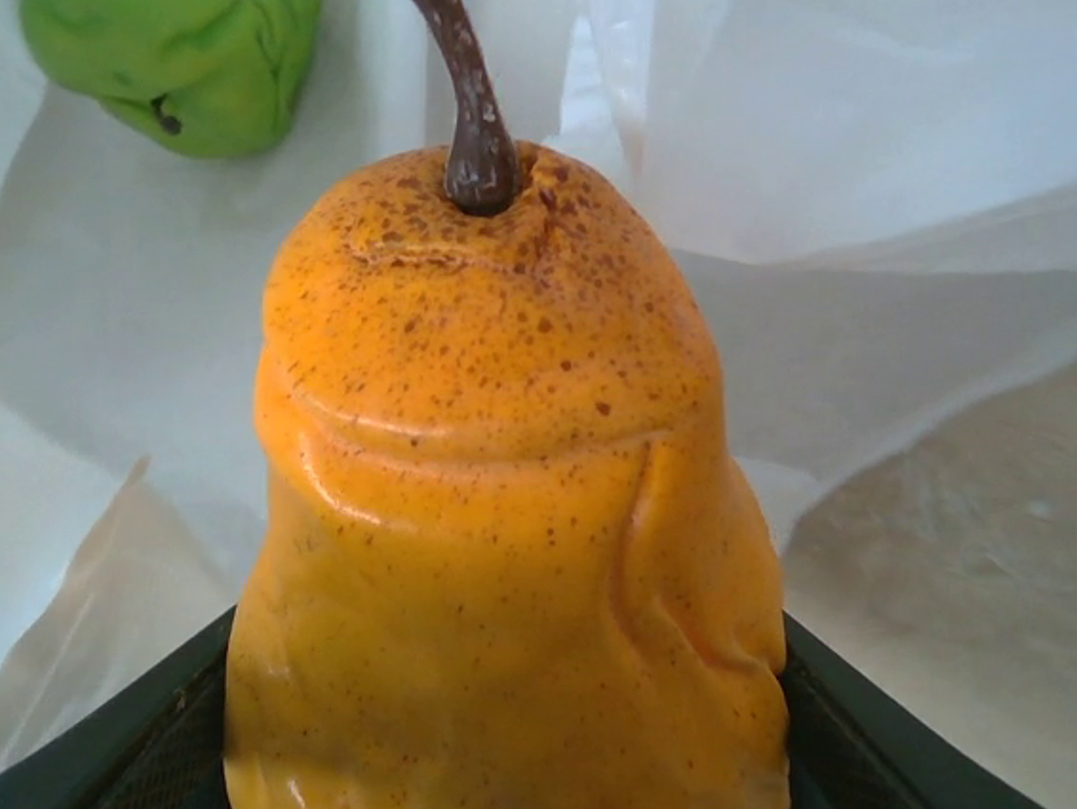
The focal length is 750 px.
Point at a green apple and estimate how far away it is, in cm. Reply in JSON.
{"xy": [177, 33], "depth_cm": 17.8}
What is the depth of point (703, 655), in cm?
7.1
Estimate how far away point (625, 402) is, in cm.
6.6
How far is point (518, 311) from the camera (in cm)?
6.9
